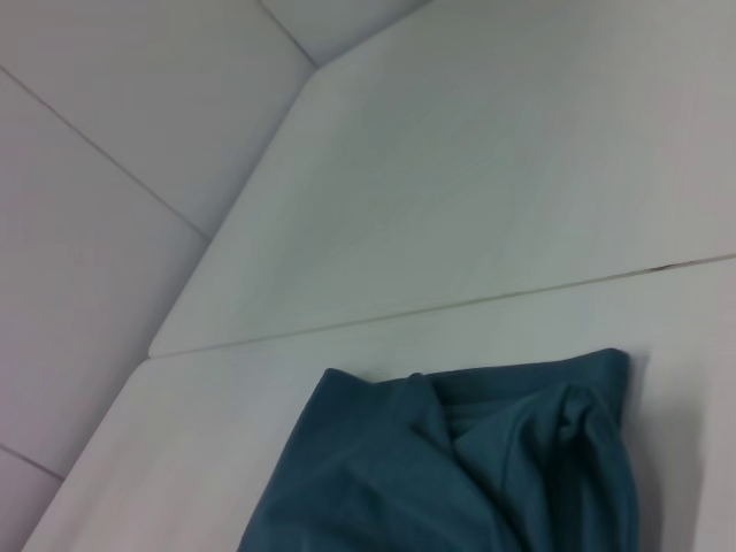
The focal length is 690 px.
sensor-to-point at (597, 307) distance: 0.437 meters
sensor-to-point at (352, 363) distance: 0.581 meters
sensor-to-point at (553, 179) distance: 0.551 meters
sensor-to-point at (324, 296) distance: 0.688 meters
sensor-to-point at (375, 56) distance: 1.057 meters
